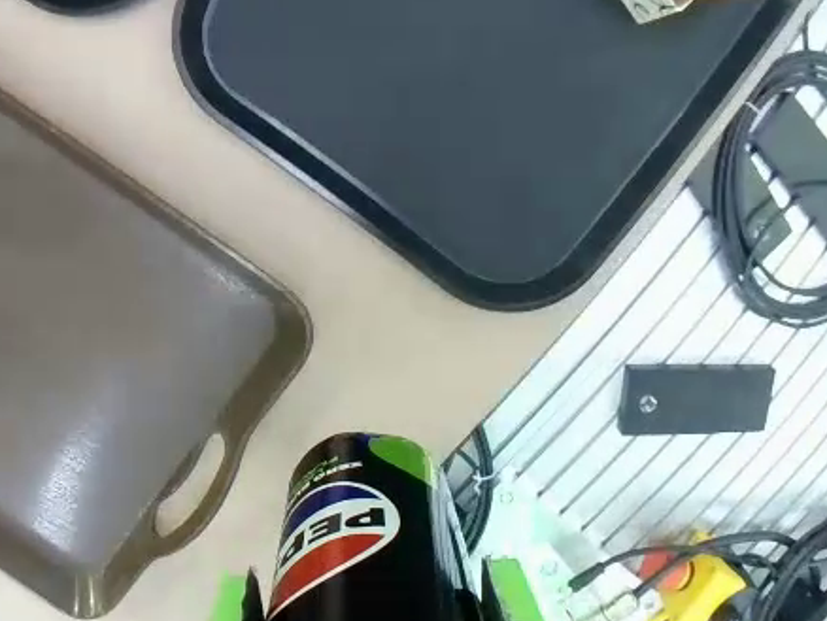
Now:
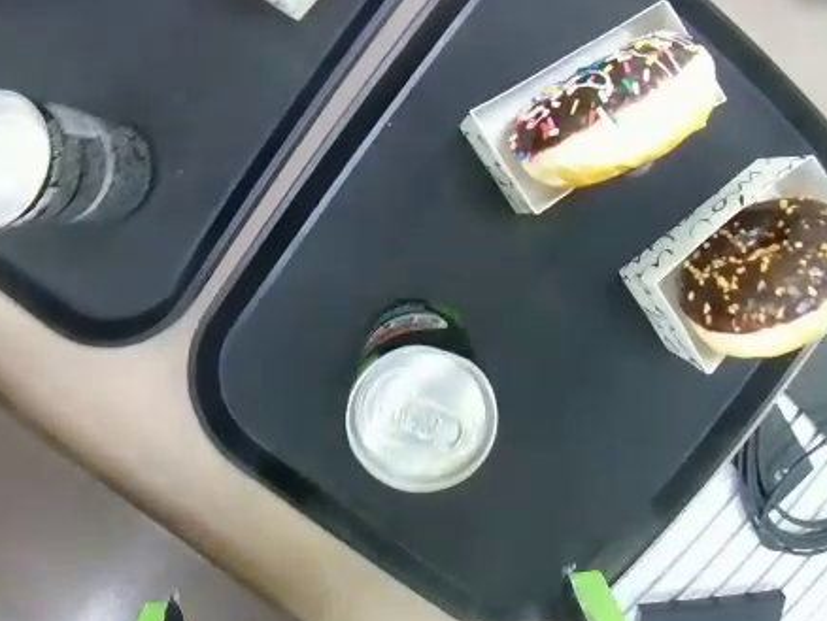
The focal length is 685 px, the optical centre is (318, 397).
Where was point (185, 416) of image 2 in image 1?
[171, 82]
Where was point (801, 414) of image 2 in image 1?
[776, 176]
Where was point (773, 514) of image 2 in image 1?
[757, 273]
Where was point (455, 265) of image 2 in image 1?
out of view
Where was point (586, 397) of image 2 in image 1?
[566, 61]
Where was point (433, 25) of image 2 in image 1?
out of view
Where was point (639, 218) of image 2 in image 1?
out of view
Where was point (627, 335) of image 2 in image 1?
[601, 6]
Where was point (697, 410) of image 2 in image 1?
[675, 86]
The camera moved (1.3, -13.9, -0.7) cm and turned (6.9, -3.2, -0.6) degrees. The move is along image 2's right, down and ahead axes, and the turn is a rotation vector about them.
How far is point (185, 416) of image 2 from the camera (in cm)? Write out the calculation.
Same point in image 1: (171, 82)
Lens distortion: too large to triangulate
Estimated depth ≈ 36.5 cm
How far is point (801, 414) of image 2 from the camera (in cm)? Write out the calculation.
Same point in image 1: (776, 176)
Lens distortion: too large to triangulate
Estimated depth ≈ 45.1 cm
